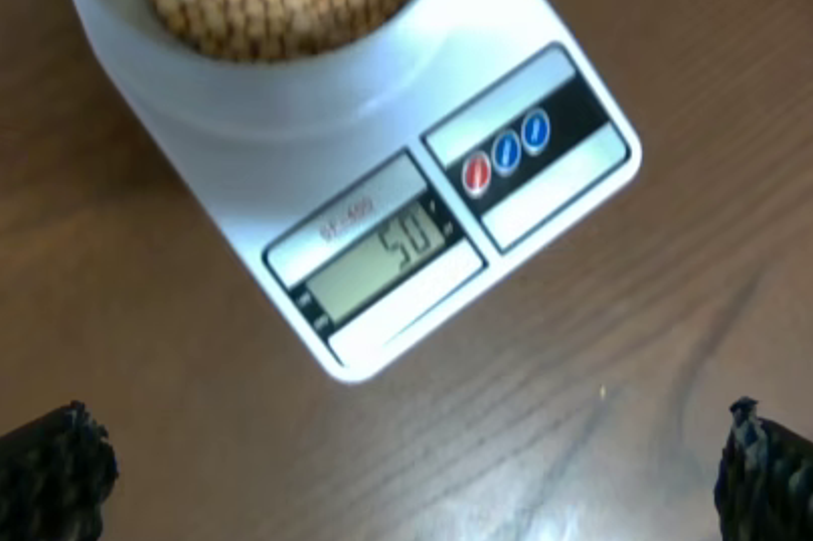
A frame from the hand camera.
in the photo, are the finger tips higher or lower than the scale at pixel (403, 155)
lower
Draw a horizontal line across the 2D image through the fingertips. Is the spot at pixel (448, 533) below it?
yes
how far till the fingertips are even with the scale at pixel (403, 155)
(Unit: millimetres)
160
